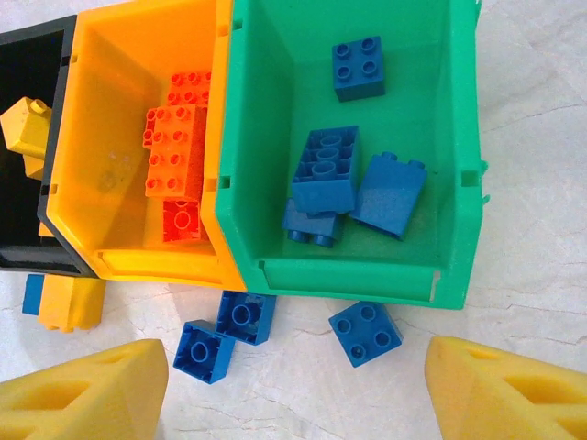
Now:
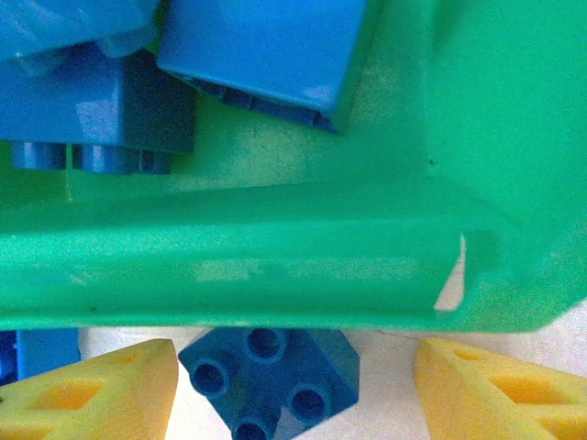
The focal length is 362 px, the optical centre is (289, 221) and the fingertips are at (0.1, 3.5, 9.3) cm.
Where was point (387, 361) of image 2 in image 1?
[415, 339]
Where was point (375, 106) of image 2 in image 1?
[416, 233]
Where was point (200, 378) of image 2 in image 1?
[339, 325]
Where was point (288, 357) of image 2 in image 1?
[375, 320]
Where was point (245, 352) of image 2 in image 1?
[359, 316]
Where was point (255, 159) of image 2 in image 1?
[367, 247]
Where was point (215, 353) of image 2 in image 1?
[346, 316]
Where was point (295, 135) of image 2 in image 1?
[384, 240]
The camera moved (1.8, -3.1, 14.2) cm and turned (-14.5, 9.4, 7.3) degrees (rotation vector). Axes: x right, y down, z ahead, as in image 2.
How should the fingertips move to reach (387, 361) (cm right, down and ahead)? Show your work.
In image 1: (415, 339)
Lens distortion: small
Without the rotation = (415, 339) rotated by (14.5, -9.4, -7.3) degrees = (355, 229)
Parallax in y = 229 − 361 = -132 px
Pixels from centre = 229 − 221 = 8 px
Depth = (focal length × move down − pixels from centre × move ahead) / parallax = (362 × (-3.1) − 8 × 14.2) / (-132) = (-1122.2 − 113.6) / (-132) = -1235.8 / (-132) = 9.4 cm
Right of the camera = (x − centre x) × depth / focal length = (387 − 289) × 9.4 / 362 = 2.5 cm
Down from the camera = (y − centre y) × depth / focal length = (361 − 221) × 9.4 / 362 = 3.6 cm
Offset = (right, down, depth) − fingertips = (2.5, 3.6, 9.4) − (0.1, 3.5, 9.3) = (2.4, 0.1, 0.1) cm
Would closing now pinch that exact spot? maybe
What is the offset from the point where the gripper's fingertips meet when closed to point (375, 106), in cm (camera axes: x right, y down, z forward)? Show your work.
In image 1: (416, 233)
Lens distortion: small, but the shift is too small to rely on once the turn is undone
Depth by eye ≈ 8.5 cm
Right of the camera = (x − centre x) × depth / focal length = (375 − 289) × 8.5 / 362 = 2.0 cm
Down from the camera = (y − centre y) × depth / focal length = (106 − 221) × 8.5 / 362 = -2.7 cm
Offset = (right, down, depth) − fingertips = (2.0, -2.7, 8.5) − (0.1, 3.5, 9.3) = (1.9, -6.2, -0.8) cm
Would closing now pinch that exact spot? no
